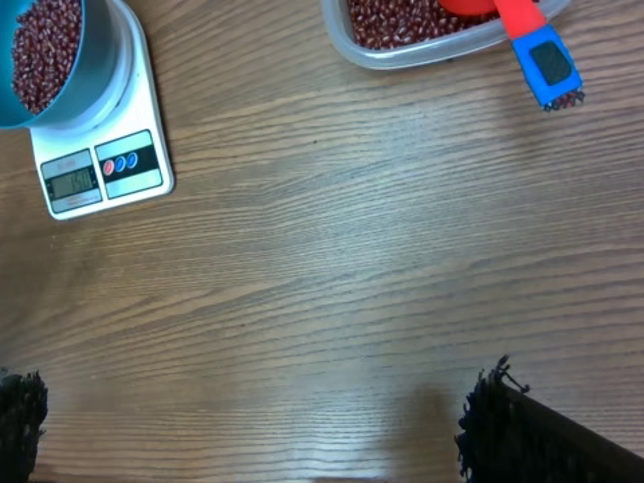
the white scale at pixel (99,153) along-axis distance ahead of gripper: 35.9 cm
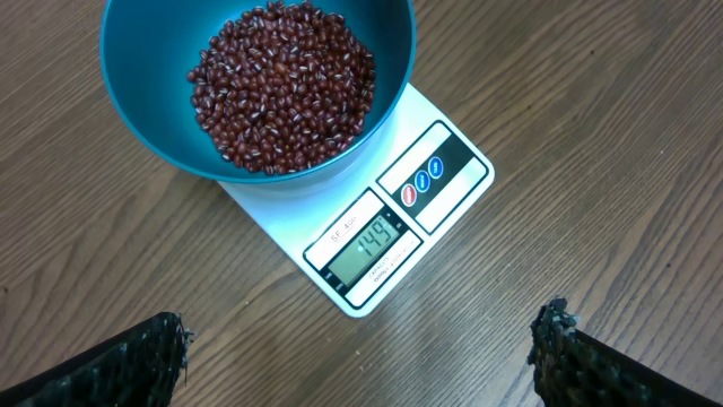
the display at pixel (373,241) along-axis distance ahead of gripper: 15.1 cm
